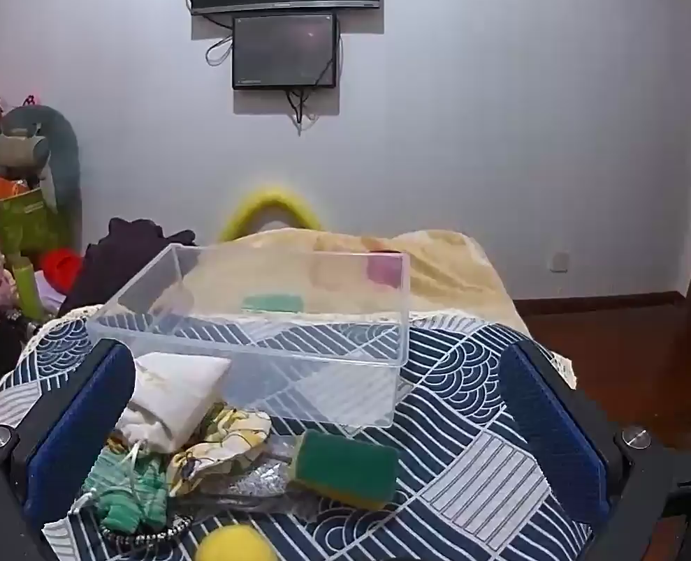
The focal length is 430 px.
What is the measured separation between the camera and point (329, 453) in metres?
0.248

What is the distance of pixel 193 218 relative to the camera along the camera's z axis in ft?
5.640

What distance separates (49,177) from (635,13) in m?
2.653

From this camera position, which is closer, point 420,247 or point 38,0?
point 420,247

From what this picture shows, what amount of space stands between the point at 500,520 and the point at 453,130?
1553 millimetres

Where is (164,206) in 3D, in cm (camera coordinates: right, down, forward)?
(-76.4, -30.0, 169.6)

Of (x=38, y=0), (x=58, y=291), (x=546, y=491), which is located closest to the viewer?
(x=546, y=491)

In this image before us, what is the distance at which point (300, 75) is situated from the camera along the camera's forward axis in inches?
56.18

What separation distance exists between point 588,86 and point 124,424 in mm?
1915

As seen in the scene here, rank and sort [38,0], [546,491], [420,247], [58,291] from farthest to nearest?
[38,0] > [58,291] > [420,247] > [546,491]

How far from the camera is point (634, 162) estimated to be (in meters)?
1.596

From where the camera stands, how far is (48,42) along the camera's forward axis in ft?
4.506

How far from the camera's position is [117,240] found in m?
0.899

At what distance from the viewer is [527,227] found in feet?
5.661

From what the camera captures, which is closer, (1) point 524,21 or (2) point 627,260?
(1) point 524,21

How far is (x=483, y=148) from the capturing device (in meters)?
1.594

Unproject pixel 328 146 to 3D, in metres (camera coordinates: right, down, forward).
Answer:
(-0.062, -0.511, 1.602)

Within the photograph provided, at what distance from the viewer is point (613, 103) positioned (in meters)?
1.496

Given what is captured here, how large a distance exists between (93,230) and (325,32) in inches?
52.86

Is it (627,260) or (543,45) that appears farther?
(627,260)

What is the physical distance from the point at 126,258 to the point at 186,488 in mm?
759

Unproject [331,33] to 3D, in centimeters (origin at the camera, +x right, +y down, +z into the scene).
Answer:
(-4.0, -88.1, 136.4)

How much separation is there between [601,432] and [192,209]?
5.892ft
